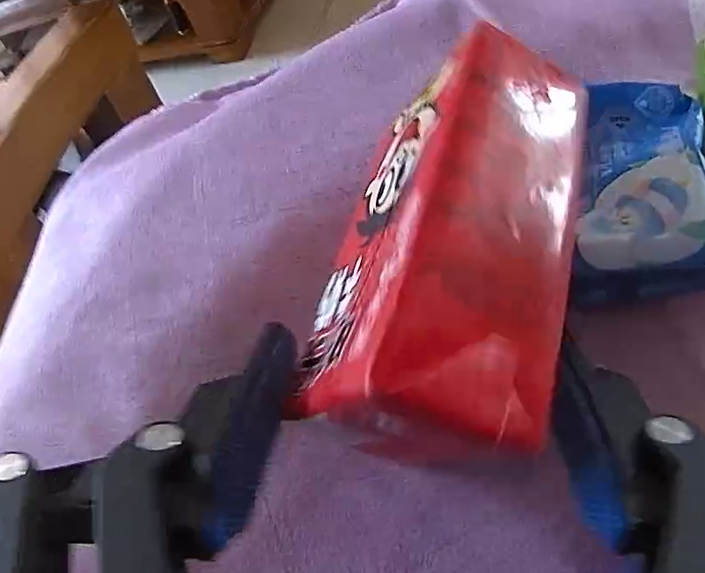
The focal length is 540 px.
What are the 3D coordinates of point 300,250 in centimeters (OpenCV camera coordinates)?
(-1.5, -1.0, 15.6)

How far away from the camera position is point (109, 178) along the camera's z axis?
18.8cm

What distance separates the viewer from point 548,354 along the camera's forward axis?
0.271ft

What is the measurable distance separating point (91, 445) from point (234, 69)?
60.57 inches

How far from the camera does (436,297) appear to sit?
81mm

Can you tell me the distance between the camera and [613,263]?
0.350 feet

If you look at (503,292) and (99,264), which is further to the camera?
(99,264)

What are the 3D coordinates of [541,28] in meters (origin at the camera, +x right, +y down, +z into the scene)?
(0.070, -0.096, 0.178)

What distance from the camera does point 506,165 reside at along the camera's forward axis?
93 mm

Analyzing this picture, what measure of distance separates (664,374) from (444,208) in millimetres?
75

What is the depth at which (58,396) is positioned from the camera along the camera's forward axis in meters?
0.147

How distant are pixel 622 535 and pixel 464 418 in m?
0.030

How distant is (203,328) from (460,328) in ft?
0.298

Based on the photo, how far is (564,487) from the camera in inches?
4.27

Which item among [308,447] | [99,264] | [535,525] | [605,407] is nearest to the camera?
[605,407]

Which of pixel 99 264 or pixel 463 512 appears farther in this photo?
pixel 99 264

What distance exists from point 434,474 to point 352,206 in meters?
0.081

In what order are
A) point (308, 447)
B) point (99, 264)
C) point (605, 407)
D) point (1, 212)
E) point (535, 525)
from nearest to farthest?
point (605, 407), point (535, 525), point (308, 447), point (99, 264), point (1, 212)

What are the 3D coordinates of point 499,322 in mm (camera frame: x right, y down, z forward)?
(23, 6, 82)

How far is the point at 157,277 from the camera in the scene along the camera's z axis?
6.33 inches

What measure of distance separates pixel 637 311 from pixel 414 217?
7.3 centimetres

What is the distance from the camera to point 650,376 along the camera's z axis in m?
0.115

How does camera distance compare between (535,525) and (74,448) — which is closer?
(535,525)
